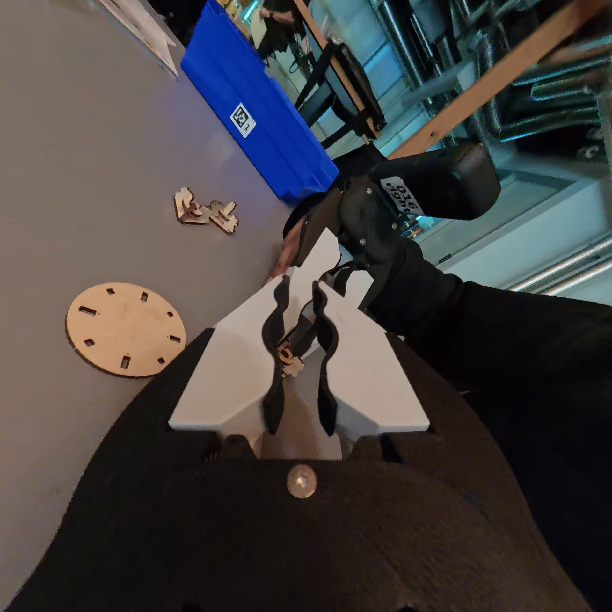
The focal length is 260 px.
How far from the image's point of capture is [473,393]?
1.082ft

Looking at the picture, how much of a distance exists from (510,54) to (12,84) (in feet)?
10.818

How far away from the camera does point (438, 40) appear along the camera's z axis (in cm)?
383.0

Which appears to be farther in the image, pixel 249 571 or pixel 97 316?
pixel 97 316

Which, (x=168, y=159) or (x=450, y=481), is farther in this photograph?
(x=168, y=159)

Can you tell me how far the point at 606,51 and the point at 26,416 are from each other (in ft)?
10.060

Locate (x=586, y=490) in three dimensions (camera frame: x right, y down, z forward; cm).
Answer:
(22.8, 15.0, 20.8)

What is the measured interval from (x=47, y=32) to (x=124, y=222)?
0.192 meters

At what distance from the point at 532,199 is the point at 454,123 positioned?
1.350m

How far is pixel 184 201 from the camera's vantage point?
0.684ft

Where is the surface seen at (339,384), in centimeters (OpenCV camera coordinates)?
(1.0, 2.3, 7.4)

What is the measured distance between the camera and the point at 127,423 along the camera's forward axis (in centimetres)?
6.4

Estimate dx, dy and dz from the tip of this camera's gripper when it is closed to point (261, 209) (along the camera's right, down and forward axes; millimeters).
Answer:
(-64, -125, 218)

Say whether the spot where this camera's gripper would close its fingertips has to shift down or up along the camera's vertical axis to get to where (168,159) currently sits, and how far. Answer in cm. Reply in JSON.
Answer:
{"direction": "up", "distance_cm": 12.6}

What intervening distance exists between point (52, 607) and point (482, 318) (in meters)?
0.421

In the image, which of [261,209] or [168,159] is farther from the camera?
[261,209]

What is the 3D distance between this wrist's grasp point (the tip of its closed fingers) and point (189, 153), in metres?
0.242

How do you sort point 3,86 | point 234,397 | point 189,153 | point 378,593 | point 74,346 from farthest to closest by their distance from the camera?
point 189,153 > point 3,86 > point 74,346 > point 234,397 > point 378,593

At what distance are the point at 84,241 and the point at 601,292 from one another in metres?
3.451

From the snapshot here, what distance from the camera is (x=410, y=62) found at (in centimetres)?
458.7

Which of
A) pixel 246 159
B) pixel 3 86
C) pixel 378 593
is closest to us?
pixel 378 593

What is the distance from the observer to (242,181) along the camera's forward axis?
14.67 inches

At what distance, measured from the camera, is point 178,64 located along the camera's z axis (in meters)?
0.423

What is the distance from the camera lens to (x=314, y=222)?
19.4 cm

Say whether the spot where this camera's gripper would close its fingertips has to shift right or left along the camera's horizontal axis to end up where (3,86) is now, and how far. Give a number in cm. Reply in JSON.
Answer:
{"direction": "left", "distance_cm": 17.4}

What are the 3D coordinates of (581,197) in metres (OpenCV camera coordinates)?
(2.561, -1.009, 2.386)

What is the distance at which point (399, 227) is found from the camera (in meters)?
0.237
